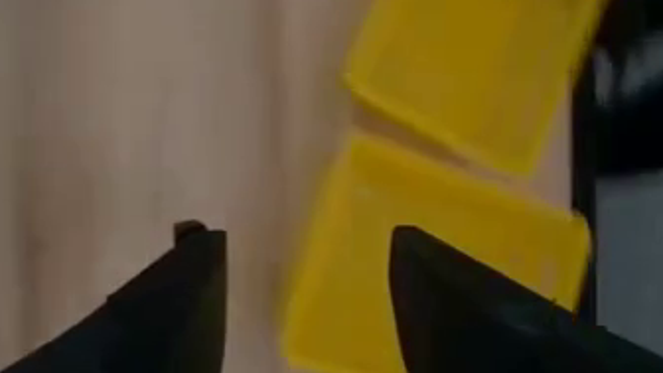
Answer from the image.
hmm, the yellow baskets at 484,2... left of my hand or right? Right.
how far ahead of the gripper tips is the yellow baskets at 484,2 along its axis 31.6cm.
